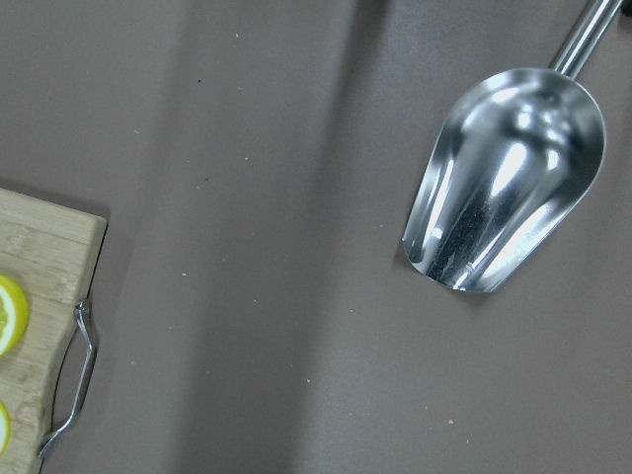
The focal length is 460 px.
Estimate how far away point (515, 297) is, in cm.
31.9
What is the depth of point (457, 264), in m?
0.308
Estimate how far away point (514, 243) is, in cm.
29.6
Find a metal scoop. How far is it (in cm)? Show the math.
Location: (520, 145)
Edge pixels: (471, 90), (583, 194)
Apparent span = √((583 - 471)² + (194 - 90)²) = 153 px
True span ≈ 9.5 cm
Distance = focal length × true span / apparent span = 460 × 9.5 / 153 = 28.6 cm
